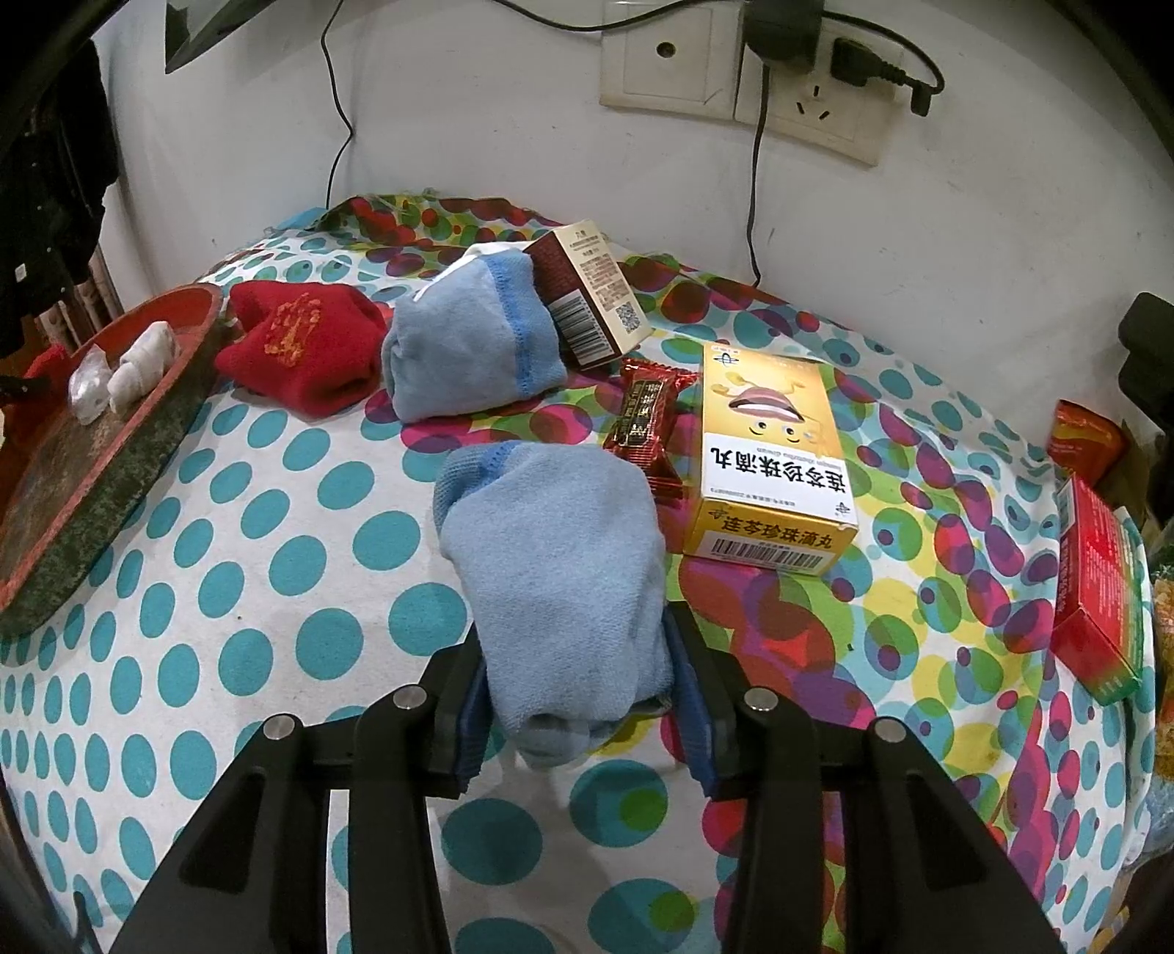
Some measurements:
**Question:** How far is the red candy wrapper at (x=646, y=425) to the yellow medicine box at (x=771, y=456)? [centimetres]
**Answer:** 4.4

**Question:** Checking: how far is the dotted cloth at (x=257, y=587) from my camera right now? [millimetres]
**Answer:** 126

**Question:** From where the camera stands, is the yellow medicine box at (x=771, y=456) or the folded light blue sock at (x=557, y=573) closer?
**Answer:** folded light blue sock

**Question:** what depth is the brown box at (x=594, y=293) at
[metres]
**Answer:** 0.167

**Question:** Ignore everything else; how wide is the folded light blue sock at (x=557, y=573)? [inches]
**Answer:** 1.8

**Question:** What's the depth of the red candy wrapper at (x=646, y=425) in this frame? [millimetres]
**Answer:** 151

